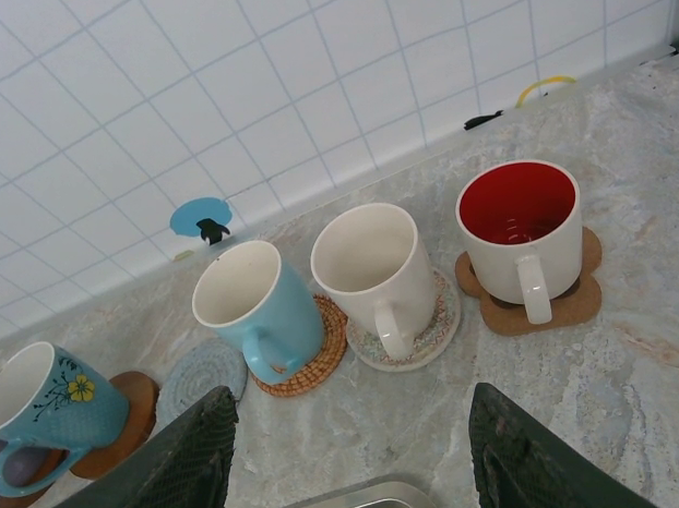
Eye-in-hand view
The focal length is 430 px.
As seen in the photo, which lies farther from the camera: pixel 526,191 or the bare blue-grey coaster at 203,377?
the bare blue-grey coaster at 203,377
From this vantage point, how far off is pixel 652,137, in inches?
15.5 in
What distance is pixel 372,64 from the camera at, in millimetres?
473 mm
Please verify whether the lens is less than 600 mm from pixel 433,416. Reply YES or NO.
YES
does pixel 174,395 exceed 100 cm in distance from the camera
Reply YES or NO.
NO
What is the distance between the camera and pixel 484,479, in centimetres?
8.5 cm
